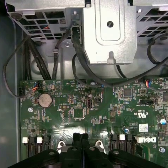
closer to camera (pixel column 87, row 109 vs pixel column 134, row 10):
Pixel column 134, row 10.
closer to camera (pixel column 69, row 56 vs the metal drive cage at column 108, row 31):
The metal drive cage at column 108, row 31.
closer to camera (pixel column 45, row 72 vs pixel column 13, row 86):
Pixel column 13, row 86.
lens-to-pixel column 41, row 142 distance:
18.7 cm.
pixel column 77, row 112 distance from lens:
20.7 cm.
